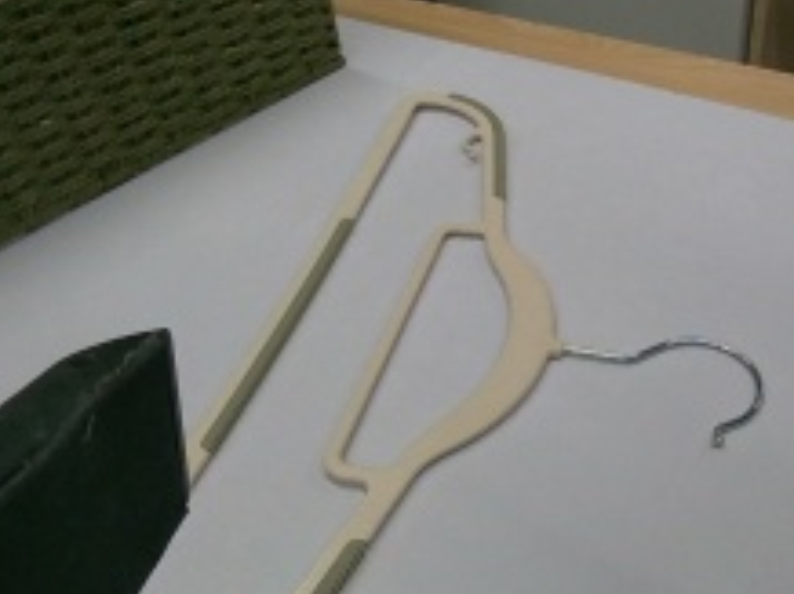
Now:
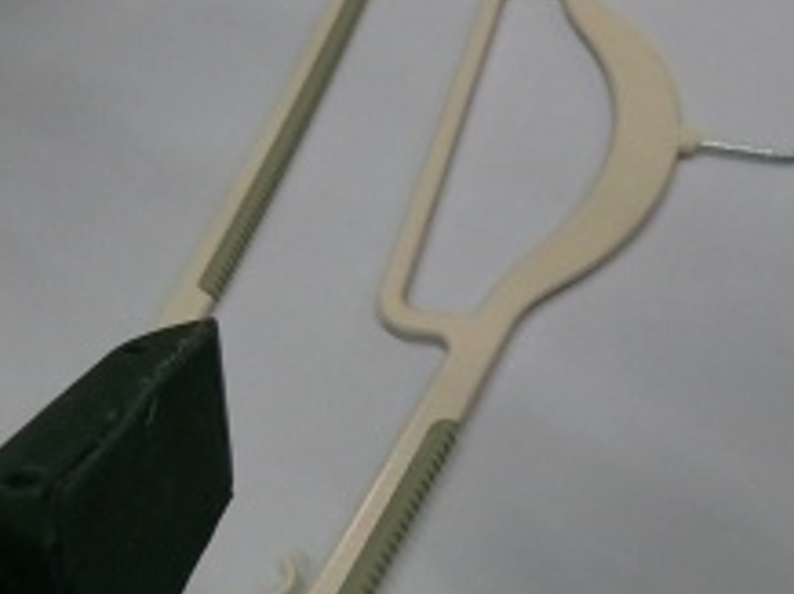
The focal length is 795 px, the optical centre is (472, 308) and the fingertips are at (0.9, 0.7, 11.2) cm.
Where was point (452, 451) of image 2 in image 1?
[361, 562]
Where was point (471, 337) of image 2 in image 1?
[385, 482]
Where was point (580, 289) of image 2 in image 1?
[468, 452]
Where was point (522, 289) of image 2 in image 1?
[426, 450]
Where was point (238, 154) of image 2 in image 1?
[239, 353]
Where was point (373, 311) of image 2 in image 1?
[319, 465]
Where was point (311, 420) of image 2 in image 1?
[266, 539]
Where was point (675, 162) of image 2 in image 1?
[546, 362]
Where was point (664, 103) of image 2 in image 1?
[544, 318]
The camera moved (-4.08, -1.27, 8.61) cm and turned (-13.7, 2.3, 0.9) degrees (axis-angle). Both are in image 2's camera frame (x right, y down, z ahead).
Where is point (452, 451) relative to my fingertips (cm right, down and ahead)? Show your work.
In image 1: (361, 562)
Lens distortion: small
Without the rotation = (361, 562) rotated by (13.7, -2.3, -0.9) degrees = (336, 367)
Shift in x = 336 - 452 = -116 px
Pixels from centre = 336 - 472 = -136 px
Depth = (focal length * move right - pixels from centre * move ahead) / shift = (795 * (-4.08) - (-136) * 8.61) / (-116) = (-3243.6 - (-1170.96)) / (-116) = -2072.64 / (-116) = 17.9 cm
Right of the camera = (x - centre x) * depth / focal length = (452 - 472) * 17.9 / 795 = -0.5 cm
Down from the camera = (y - centre y) * depth / focal length = (451 - 308) * 17.9 / 795 = 3.2 cm
From the fingertips = (right, down, depth) - fingertips = (-0.5, 3.2, 17.9) - (0.9, 0.7, 11.2) = (-1.4, 2.5, 6.7) cm
Between the fingers? no
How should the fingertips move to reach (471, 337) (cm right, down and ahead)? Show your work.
In image 1: (385, 482)
Lens distortion: small
Without the rotation = (385, 482) rotated by (13.7, -2.3, -0.9) degrees = (356, 291)
Shift in x = 356 - 471 = -115 px
Pixels from centre = 356 - 472 = -116 px
Depth = (focal length * move right - pixels from centre * move ahead) / shift = (795 * (-4.08) - (-116) * 8.61) / (-115) = (-3243.6 - (-998.76)) / (-115) = -2244.84 / (-115) = 19.5 cm
Right of the camera = (x - centre x) * depth / focal length = (471 - 472) * 19.5 / 795 = 0.0 cm
Down from the camera = (y - centre y) * depth / focal length = (337 - 308) * 19.5 / 795 = 0.7 cm
From the fingertips = (right, down, depth) - fingertips = (0.0, 0.7, 19.5) - (0.9, 0.7, 11.2) = (-0.9, 0.0, 8.3) cm
Between the fingers? no
